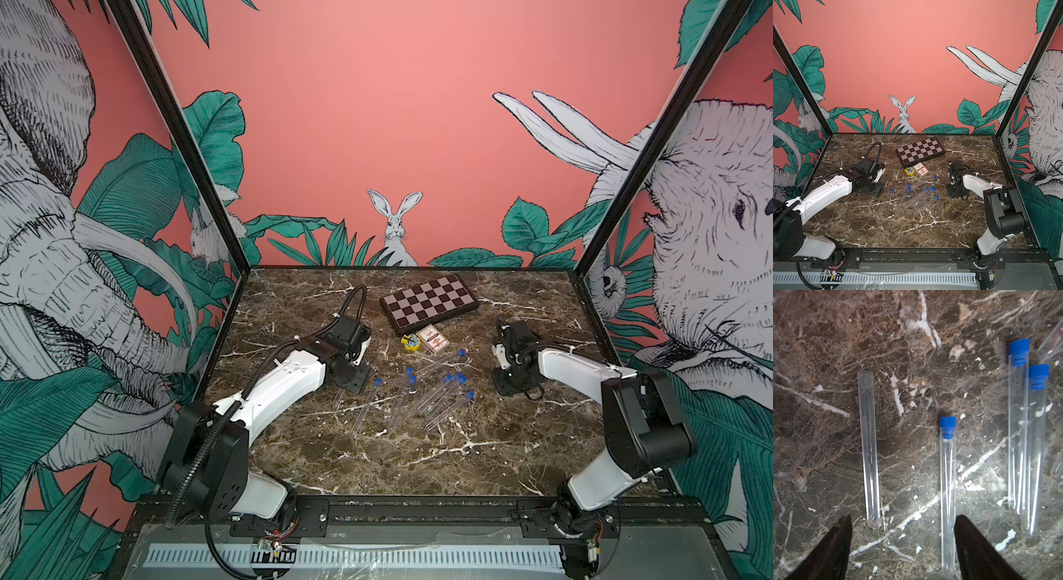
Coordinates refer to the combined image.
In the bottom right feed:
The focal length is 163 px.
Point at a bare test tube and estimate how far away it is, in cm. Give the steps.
Position in the image: (870, 450)
Edges: (865, 371), (875, 529)
Size in the image = √((875 - 865)² + (529 - 371)²) = 158 px
True size ≈ 16.1 cm
Depth = focal length × true size / size in the image = 163 × 16.1 / 158 = 16.6 cm
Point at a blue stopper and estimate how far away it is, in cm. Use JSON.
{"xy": [948, 427], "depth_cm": 15.5}
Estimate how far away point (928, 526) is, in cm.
17.8
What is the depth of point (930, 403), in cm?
16.7
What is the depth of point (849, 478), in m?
0.178
